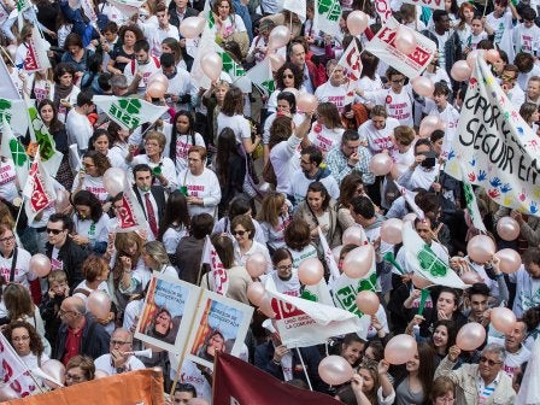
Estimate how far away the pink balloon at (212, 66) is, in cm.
1831.2
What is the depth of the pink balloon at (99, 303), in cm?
1470.3
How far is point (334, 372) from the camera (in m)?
13.62
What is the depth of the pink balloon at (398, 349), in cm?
1375.8
